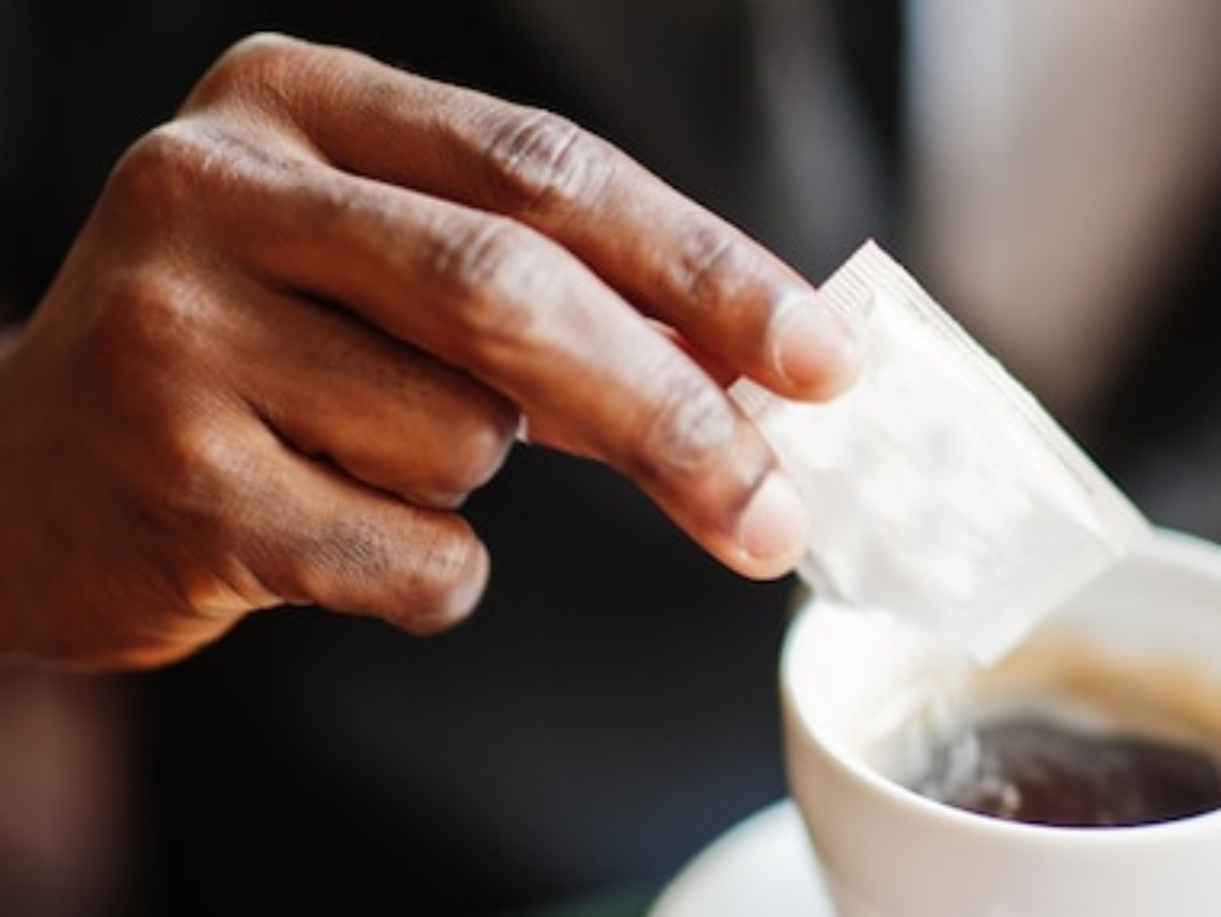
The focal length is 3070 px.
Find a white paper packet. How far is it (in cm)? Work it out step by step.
Pixel: (940, 476)
Edges: (822, 290), (1043, 614)
Span in the image = sqrt((1043 - 822)^2 + (614 - 290)^2) = 392 px
Real span: about 5.6 cm
Distance = focal length * real span / span in the image = 3070 * 5.6 / 392 = 43.9 cm
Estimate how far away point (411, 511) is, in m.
0.433
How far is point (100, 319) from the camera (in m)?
0.430
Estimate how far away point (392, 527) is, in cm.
43.1
